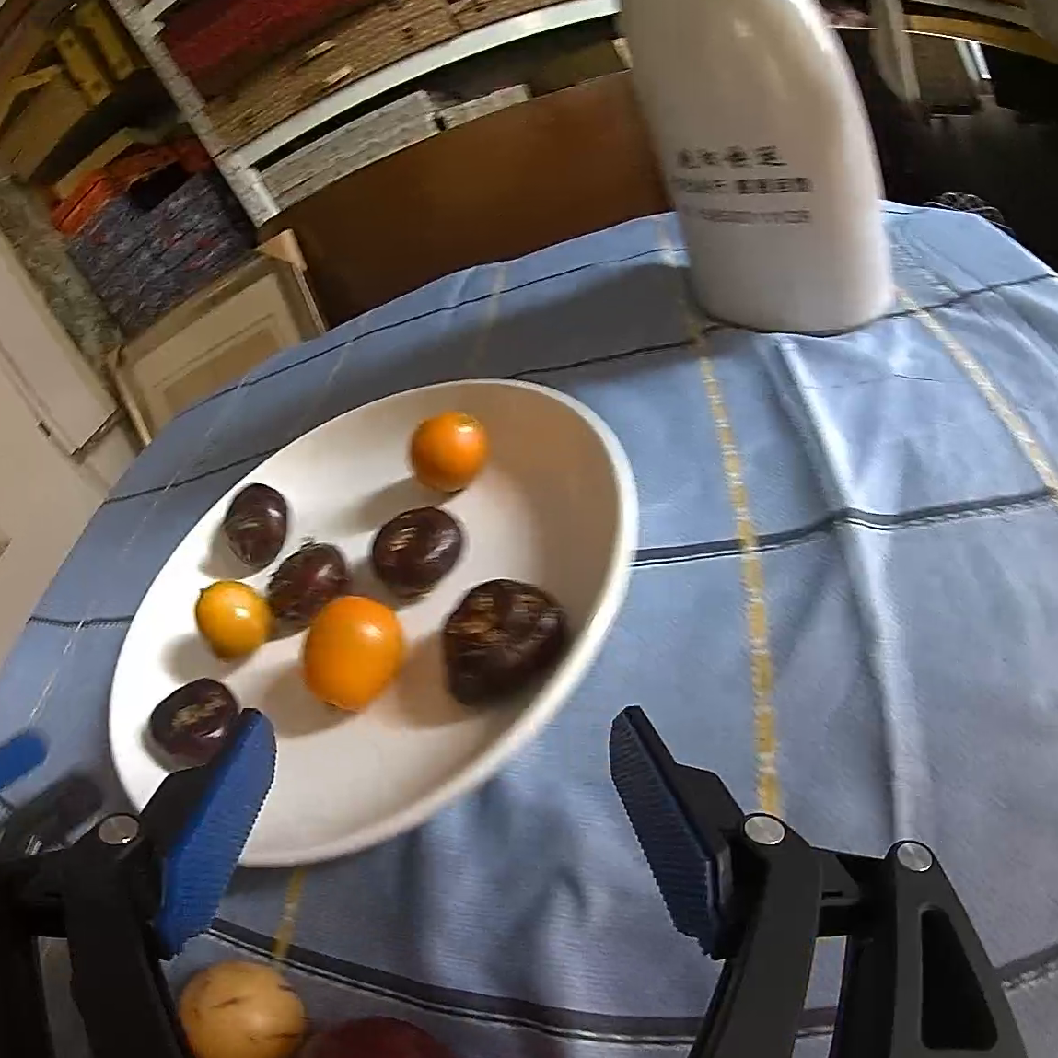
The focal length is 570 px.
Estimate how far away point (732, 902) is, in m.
0.063
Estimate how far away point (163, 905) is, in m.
0.062
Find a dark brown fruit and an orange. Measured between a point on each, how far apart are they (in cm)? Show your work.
Dark brown fruit: pixel (505, 633), depth ≈ 17.3 cm
Orange: pixel (356, 642), depth ≈ 19.0 cm
Gap in the image plane ≈ 4.9 cm
Depth gap = 19.0 - 17.3 = 1.7 cm
Distance = sqrt(gap in the image plane^2 + depth gap^2) = sqrt(4.9^2 + 1.7^2) = 5.2 cm
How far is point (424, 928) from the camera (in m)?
0.148
